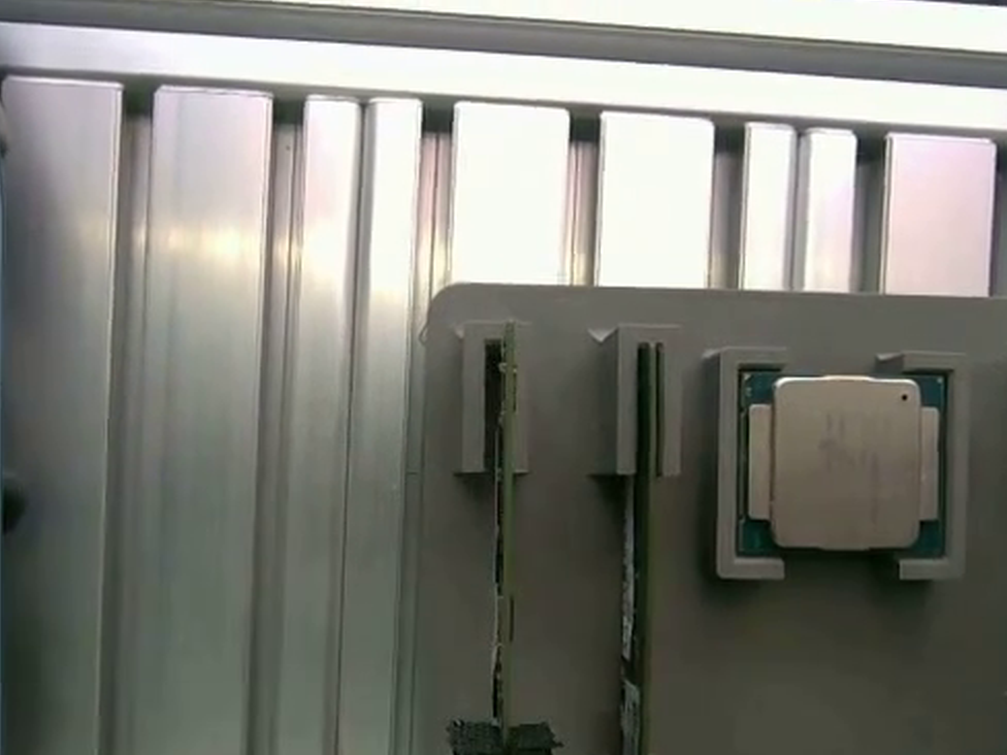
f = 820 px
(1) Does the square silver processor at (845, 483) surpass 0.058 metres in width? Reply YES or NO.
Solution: NO
